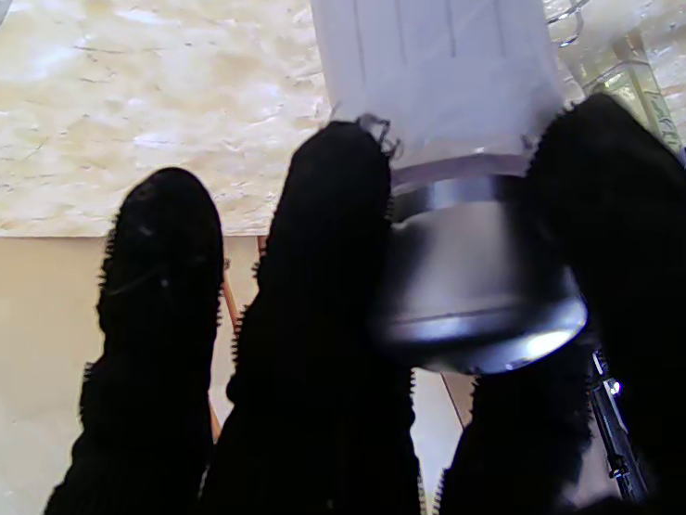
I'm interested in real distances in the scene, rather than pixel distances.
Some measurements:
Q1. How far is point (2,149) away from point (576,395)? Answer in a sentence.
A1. Measured point to point, point (2,149) and point (576,395) are 33.3 cm apart.

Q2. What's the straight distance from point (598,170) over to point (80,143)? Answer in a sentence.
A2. The 3D distance between point (598,170) and point (80,143) comes to 32.6 cm.

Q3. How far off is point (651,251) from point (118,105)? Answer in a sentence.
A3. The estimated distance from point (651,251) to point (118,105) is 29.5 cm.

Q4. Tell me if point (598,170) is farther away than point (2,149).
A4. No.

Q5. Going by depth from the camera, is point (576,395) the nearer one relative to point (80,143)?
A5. Yes.

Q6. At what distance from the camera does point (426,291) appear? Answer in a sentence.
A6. Seen from the camera, point (426,291) lies at a depth of 8.7 cm.

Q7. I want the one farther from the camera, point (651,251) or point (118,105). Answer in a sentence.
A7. Between point (651,251) and point (118,105), the more distant from the lens is point (118,105).

